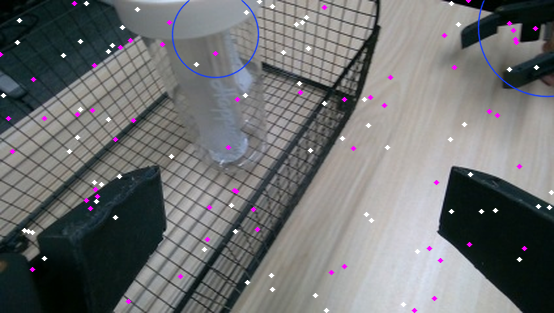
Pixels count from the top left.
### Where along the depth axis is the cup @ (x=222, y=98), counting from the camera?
The image puts the cup @ (x=222, y=98) at a depth of 7.6 inches.

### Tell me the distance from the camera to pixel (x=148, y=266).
The image puts pixel (x=148, y=266) at a depth of 9.5 inches.

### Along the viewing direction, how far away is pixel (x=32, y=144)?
The camera's distance to pixel (x=32, y=144) comes out to 12.5 inches.

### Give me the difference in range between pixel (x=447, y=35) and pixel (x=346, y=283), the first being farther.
The depth of pixel (x=447, y=35) minus the depth of pixel (x=346, y=283) comes out to 6.4 inches.

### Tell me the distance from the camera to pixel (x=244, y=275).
The distance between the lens and pixel (x=244, y=275) is 9.2 inches.

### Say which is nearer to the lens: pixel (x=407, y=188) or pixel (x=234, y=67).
Measured from the camera, the closer of pixel (x=407, y=188) and pixel (x=234, y=67) is pixel (x=234, y=67).

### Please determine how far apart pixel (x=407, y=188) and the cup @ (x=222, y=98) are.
The 3D distance between pixel (x=407, y=188) and the cup @ (x=222, y=98) comes to 7.7 inches.

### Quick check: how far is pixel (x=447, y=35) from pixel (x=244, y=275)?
The real-world distance between pixel (x=447, y=35) and pixel (x=244, y=275) is approximately 16.1 inches.

